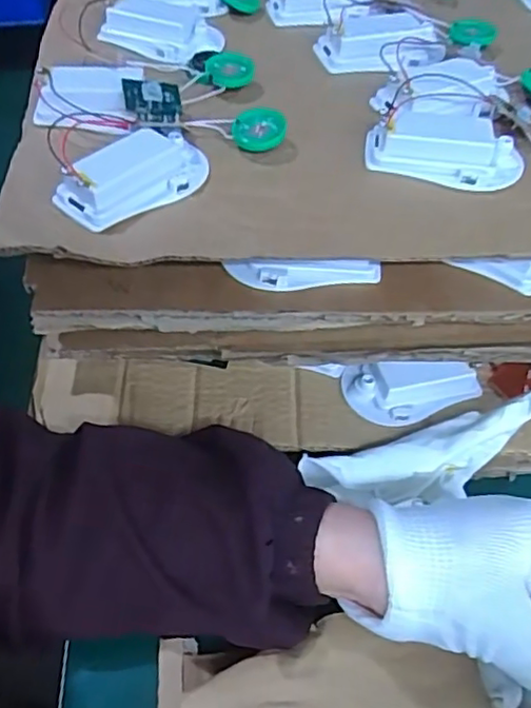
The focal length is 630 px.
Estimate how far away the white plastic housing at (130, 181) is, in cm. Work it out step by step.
Opposite edges: (63, 214), (197, 147)
True span ≈ 7.4 cm
Span in the image = √((197 − 63)² + (214 − 147)²) = 150 px
Distance = focal length × true span ÷ span in the image = 630 × 7.4 ÷ 150 = 31.1 cm
